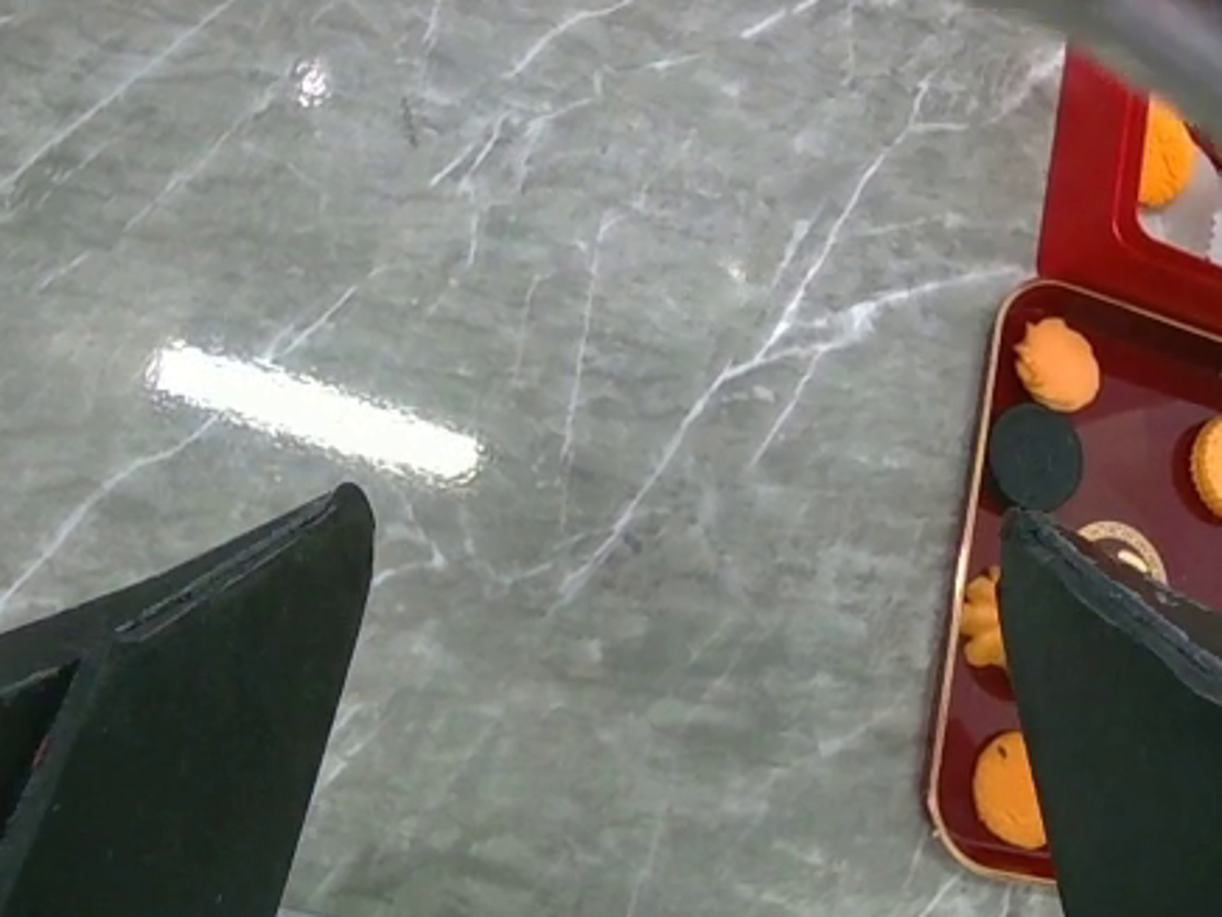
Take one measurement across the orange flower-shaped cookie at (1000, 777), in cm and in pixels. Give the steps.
Actual span ≈ 4.1 cm
Edge pixels: (992, 739), (1016, 845)
Span in the image = √((1016 - 992)² + (845 - 739)²) = 109 px
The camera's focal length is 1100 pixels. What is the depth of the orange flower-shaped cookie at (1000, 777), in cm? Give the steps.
Distance from the camera = focal length · actual span / span in the image = 1100 · 4.1 / 109 = 41.4 cm
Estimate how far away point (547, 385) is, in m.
0.409
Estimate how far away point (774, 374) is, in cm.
43.8
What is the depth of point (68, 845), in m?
0.082
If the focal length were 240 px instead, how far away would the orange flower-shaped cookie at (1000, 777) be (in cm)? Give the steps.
Distance from the camera = focal length · actual span / span in the image = 240 · 4.1 / 109 = 9.0 cm
